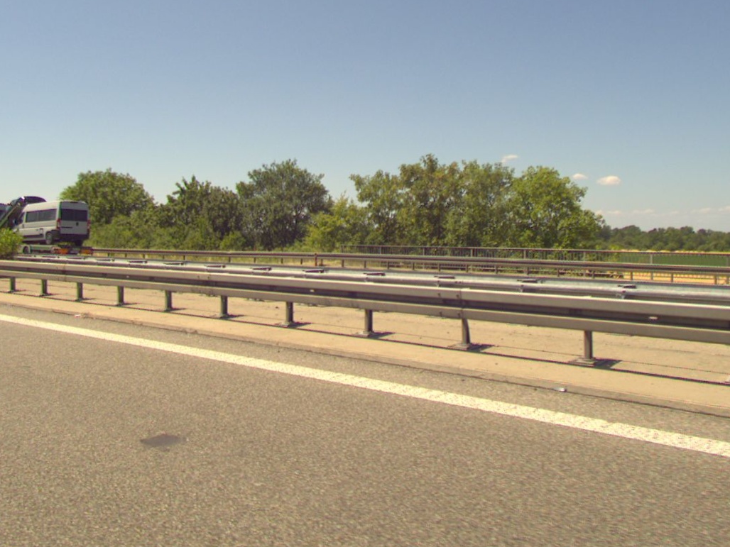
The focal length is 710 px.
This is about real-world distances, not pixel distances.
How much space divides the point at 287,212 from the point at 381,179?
28.9 feet

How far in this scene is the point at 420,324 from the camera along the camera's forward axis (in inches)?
372

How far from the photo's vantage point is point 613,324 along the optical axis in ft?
21.4

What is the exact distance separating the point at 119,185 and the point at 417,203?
37067 millimetres

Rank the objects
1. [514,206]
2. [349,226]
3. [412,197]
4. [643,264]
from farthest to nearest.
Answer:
[349,226] → [412,197] → [514,206] → [643,264]

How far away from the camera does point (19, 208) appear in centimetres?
4436

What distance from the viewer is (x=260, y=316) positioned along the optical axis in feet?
33.8

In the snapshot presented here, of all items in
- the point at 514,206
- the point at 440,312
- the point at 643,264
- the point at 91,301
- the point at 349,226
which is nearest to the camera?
the point at 440,312

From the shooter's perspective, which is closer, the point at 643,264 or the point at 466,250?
the point at 643,264

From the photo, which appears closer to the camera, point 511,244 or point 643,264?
point 643,264

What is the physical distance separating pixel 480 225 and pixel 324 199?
1710 cm

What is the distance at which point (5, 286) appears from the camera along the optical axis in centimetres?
1627

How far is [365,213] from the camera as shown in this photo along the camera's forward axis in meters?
40.0

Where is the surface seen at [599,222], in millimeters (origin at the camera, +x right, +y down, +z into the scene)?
(10339, -2256, 32165)

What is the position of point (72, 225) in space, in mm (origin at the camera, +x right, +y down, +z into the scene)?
(-15817, -2500, 37161)

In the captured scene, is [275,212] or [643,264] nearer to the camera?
[643,264]

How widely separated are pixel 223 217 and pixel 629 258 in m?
28.5

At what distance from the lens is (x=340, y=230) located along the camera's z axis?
133ft

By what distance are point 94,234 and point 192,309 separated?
95.5 feet

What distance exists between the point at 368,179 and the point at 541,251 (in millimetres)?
11933

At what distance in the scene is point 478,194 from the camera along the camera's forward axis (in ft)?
113

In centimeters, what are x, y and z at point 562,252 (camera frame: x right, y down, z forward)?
(764, -81, 2829)

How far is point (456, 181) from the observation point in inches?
1378
